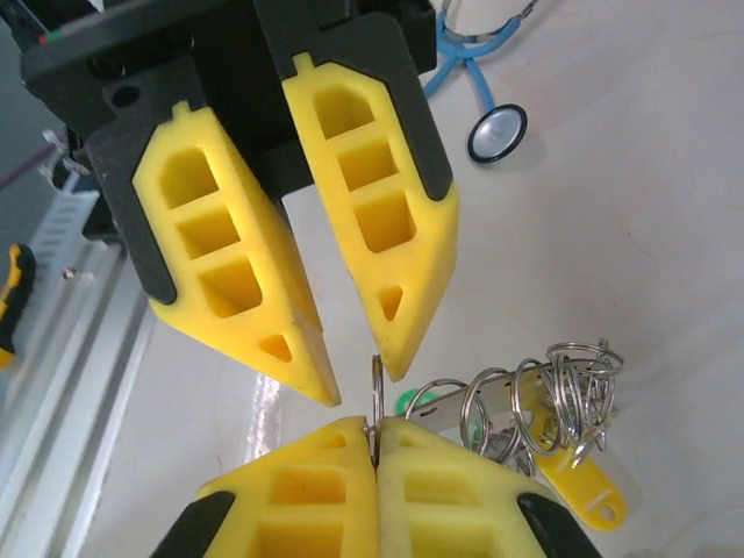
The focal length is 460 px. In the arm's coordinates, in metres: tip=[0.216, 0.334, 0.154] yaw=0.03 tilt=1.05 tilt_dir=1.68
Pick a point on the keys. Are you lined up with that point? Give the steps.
Keys: at (563, 401)
Going straight down, the gripper lands at: (411, 516)
Offset right in the picture ~ 0.066 m
Offset up in the picture ~ 0.038 m
Picture right, in the arm's axes = (cos(yaw), sin(yaw)) = (cos(0.03), sin(0.03)) = (1.000, 0.030)
Picture up, in the arm's axes = (-sin(yaw), cos(yaw)) = (-0.030, 1.000)
Move = offset right * picture right + offset up * picture up = 0.066 * (1.000, 0.030) + 0.038 * (-0.030, 1.000) = (0.065, 0.040) m
Target = tip + move = (0.216, 0.334) + (0.065, 0.040) = (0.281, 0.374) m
Length of the move = sqrt(0.065**2 + 0.040**2) = 0.076 m
Lined up (within 0.02 m)? 0.076 >= 0.02, so no
